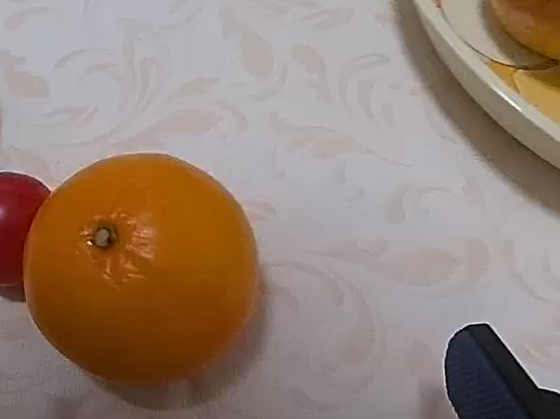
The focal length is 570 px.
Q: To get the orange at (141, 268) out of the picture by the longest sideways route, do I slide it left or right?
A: right
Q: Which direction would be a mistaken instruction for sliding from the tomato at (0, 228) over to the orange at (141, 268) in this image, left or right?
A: left
